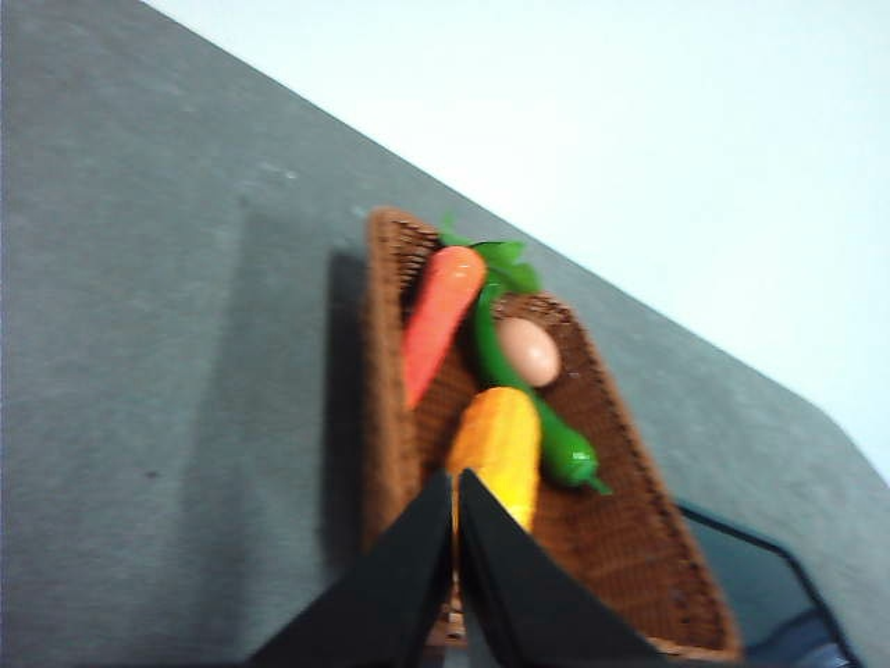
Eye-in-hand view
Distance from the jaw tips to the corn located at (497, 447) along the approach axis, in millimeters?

165 mm

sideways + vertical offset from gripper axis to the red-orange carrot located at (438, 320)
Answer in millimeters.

11 mm left / 56 mm down

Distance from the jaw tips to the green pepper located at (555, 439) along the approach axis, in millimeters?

237 mm

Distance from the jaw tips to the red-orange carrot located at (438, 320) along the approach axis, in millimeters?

259 mm

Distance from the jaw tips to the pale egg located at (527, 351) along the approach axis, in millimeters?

311 mm

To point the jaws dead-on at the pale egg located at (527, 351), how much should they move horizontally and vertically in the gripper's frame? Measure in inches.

2.0 in right / 3.8 in down

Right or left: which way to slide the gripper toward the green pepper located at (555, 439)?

right

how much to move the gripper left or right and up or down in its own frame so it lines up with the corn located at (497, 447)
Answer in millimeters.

19 mm right / 89 mm down

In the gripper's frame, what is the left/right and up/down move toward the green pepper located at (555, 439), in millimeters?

60 mm right / 126 mm down

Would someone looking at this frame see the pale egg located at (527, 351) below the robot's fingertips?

no

